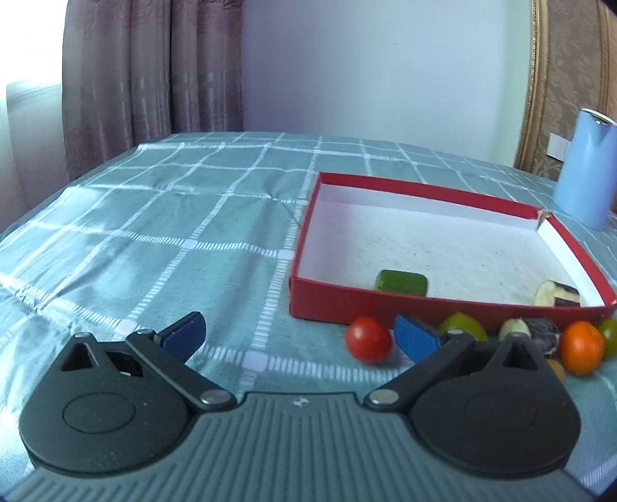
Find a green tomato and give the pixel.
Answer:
(463,326)

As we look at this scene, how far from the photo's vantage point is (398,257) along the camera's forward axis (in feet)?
0.790

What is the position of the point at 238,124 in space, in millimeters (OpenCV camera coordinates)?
(-303, -583, 1293)

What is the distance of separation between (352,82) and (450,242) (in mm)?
1014

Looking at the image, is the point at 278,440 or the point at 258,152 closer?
the point at 278,440

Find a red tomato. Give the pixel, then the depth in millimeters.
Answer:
(368, 340), 147 millimeters

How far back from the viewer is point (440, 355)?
78mm

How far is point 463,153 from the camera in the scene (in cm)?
100.2

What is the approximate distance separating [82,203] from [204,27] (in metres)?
1.018

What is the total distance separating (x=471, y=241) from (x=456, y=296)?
0.335 feet

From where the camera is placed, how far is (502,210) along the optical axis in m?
0.298

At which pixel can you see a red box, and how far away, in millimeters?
(324,305), 170 millimeters

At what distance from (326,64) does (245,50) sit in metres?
0.401

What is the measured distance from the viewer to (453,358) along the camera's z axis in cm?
7.5

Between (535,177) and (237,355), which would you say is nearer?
(237,355)

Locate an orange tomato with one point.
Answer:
[581, 348]

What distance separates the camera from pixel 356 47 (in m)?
0.946

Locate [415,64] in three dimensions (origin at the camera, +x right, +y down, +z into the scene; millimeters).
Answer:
(451, -703, 898)

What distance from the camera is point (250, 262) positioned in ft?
0.754

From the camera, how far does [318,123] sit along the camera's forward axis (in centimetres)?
117.9

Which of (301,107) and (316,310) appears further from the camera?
(301,107)
